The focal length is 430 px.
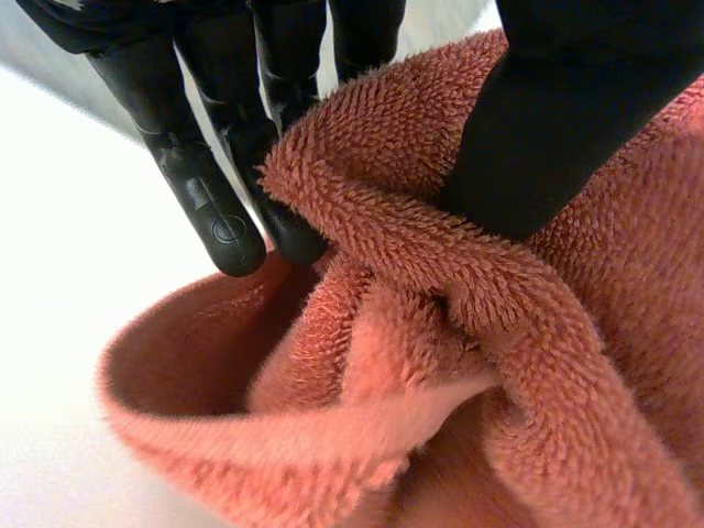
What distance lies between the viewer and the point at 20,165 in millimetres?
377

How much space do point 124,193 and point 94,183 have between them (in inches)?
1.06

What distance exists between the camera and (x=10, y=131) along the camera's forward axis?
0.390 metres

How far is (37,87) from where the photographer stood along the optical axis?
440 millimetres

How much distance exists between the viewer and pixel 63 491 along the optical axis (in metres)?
0.453

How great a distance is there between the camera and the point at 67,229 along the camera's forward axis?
0.375 m

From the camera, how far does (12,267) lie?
366 mm

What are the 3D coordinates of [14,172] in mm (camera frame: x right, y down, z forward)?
(-294, -83, 372)

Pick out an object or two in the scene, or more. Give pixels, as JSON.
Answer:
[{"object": "orange towel", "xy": [440, 364]}]

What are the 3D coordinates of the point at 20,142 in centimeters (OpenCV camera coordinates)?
(-30.3, -11.4, 38.9)

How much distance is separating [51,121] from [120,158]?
0.069 meters

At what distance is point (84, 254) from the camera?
384 millimetres

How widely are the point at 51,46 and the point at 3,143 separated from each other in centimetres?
12.8

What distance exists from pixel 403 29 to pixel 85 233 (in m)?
0.389

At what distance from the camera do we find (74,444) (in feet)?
1.441
